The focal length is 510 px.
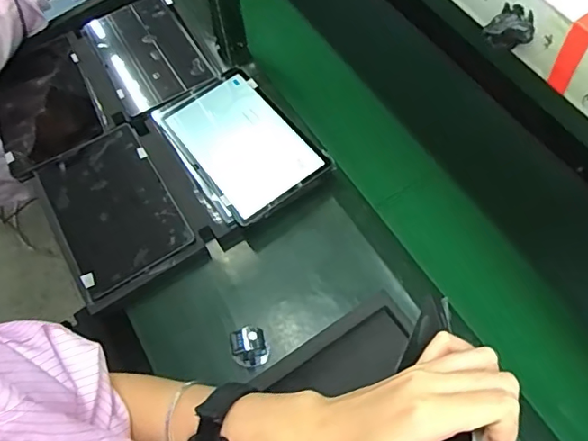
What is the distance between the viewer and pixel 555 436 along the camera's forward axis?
0.60 metres

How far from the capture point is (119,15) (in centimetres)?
100.4

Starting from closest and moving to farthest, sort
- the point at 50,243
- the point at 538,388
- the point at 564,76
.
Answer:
the point at 564,76 → the point at 538,388 → the point at 50,243

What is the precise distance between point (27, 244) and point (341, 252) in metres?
1.42

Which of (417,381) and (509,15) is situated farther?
(509,15)

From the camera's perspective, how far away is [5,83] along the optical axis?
3.245ft

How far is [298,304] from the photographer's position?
29.44 inches

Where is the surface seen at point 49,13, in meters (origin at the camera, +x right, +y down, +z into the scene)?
(-0.490, -0.415, 1.018)

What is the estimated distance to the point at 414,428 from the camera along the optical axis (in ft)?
0.84

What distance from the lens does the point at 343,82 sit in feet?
3.39

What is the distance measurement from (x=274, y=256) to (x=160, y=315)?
19.5cm

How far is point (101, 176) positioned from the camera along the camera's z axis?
0.82 m

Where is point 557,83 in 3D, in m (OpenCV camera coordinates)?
(0.174, -0.090, 0.333)

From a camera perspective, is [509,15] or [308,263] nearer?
[509,15]

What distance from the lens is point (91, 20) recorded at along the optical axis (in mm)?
998

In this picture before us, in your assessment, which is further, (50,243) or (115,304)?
(50,243)

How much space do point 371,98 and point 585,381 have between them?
2.097 ft

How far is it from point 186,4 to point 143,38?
4.69 inches

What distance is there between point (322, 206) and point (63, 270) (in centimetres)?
127.0

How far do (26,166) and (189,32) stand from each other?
1.291 ft

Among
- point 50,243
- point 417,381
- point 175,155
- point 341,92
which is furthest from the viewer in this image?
point 50,243

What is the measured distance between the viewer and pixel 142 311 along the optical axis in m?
0.77

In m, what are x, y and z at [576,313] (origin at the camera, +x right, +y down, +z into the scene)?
(0.384, 0.127, 0.687)
